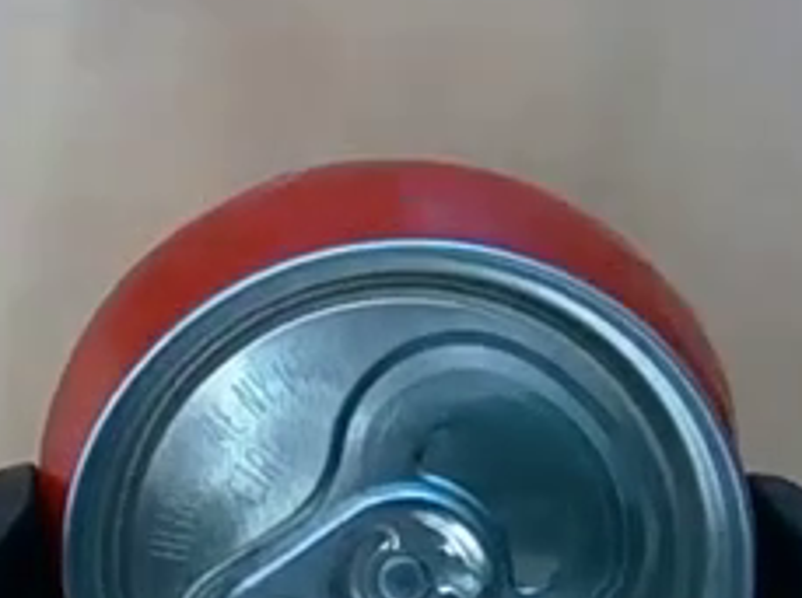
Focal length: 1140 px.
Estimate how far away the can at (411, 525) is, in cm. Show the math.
Real size ≈ 5.5 cm
Edge pixels: (64, 580), (739, 475)
Size in the image = √((739 − 64)² + (580 − 475)²) = 683 px
Depth = focal length × real size / size in the image = 1140 × 5.5 / 683 = 9.2 cm
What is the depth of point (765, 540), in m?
0.092
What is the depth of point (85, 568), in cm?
9.3
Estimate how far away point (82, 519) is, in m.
0.093
